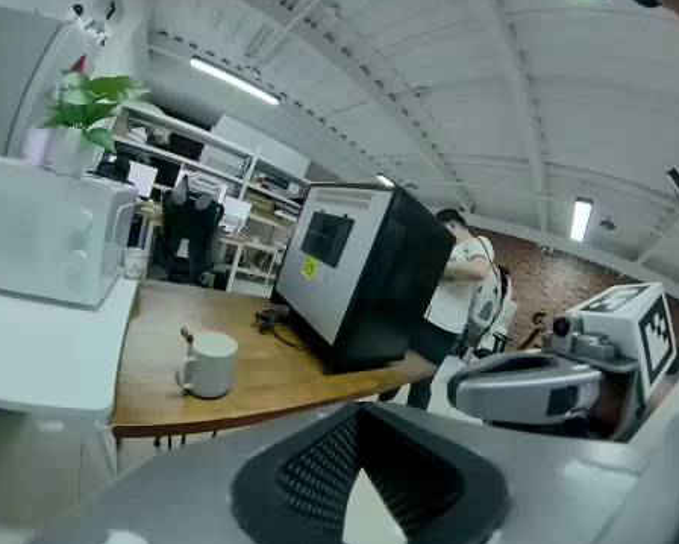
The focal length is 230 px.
Is it the case that the mug near column 212, row 364 lies farther from the camera than the spot at column 529, row 378? -> Yes.
Out of the spot at column 299, row 165 and the spot at column 413, row 97, which one is the farther away? -> spot at column 299, row 165
Could you estimate how much farther the spot at column 326, row 90 is from the camera than the spot at column 322, row 247, in m? -> 2.01
How far into the scene is the spot at column 387, row 135, counting from the camera, in m? -> 3.24
Range to the spot at column 511, row 235, in m? -> 3.69
Give me the direct distance from the spot at column 326, row 90 to the mug near column 212, row 364. Report lengths in m. -> 3.47
